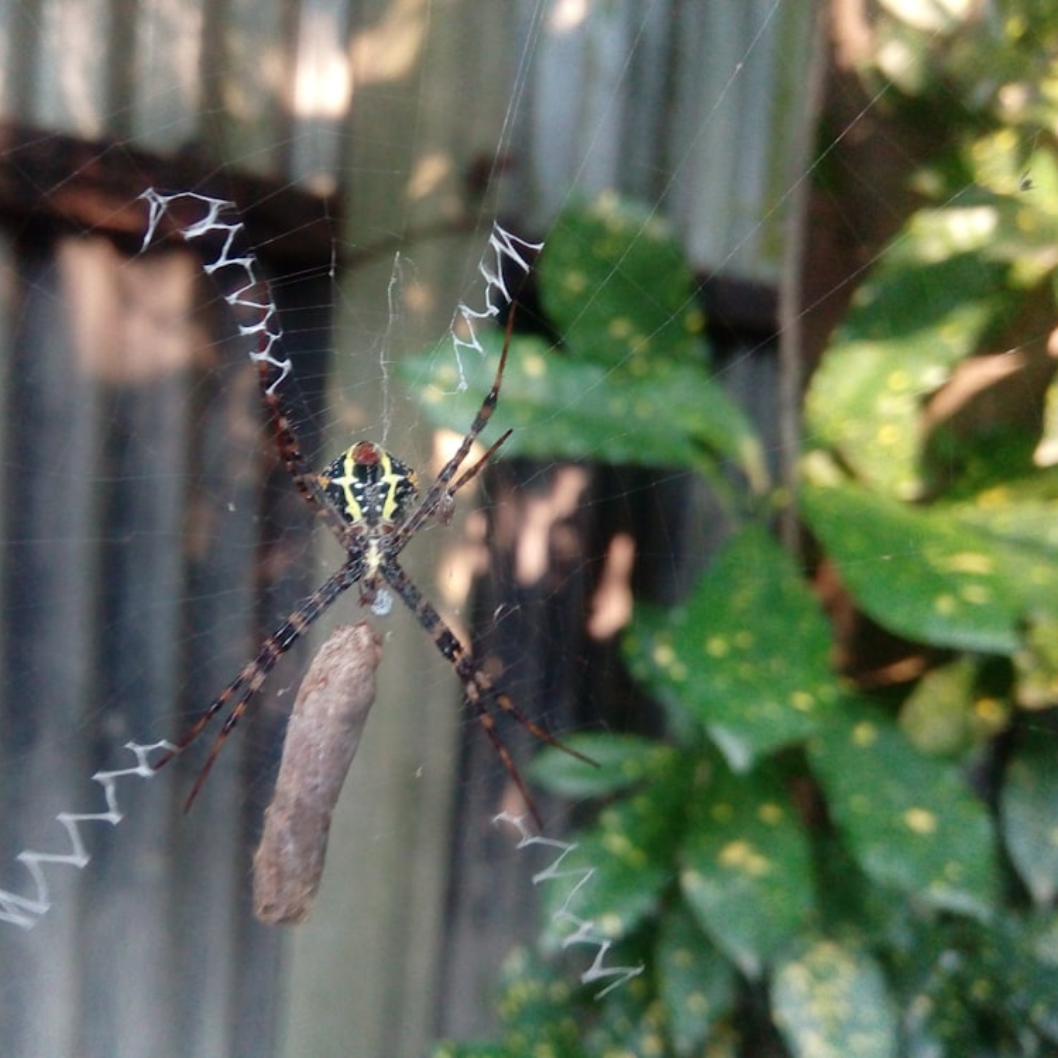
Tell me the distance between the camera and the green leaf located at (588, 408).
~34.0 centimeters

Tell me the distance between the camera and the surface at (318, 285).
~42.7 centimeters

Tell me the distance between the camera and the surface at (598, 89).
~45.1 centimeters

